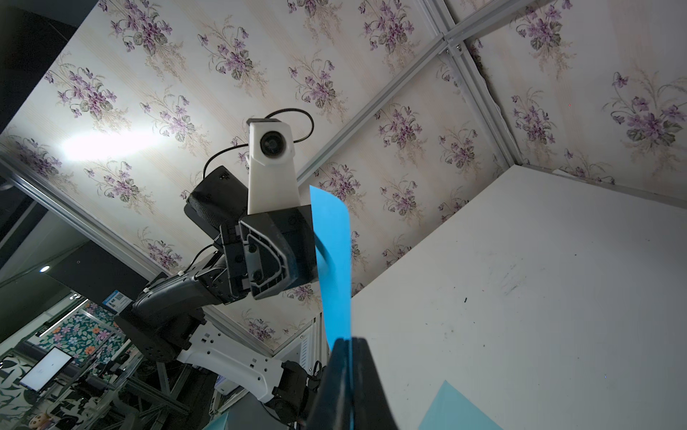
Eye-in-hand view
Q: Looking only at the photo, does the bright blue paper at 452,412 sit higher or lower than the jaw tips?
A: lower
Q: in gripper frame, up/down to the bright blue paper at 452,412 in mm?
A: 360 down
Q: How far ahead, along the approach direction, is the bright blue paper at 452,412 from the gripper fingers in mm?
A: 155
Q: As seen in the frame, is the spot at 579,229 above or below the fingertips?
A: above
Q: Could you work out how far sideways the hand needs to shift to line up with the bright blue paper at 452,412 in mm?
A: 172 right
